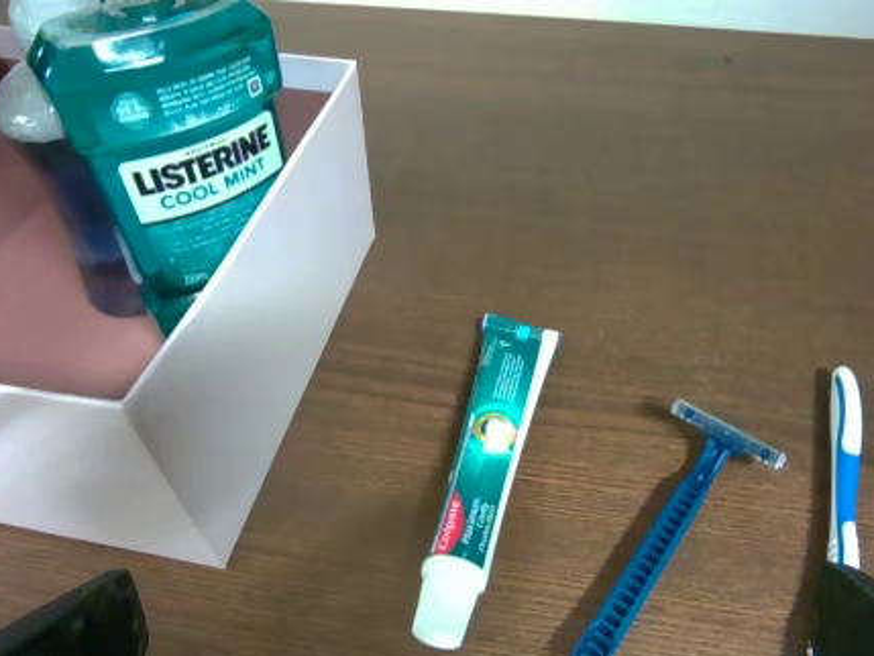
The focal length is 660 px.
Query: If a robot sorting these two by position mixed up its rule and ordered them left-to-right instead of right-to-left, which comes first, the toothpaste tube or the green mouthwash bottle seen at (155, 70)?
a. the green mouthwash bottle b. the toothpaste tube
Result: a. the green mouthwash bottle
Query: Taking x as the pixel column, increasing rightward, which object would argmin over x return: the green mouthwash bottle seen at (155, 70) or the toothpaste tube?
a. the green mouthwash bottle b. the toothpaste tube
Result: a. the green mouthwash bottle
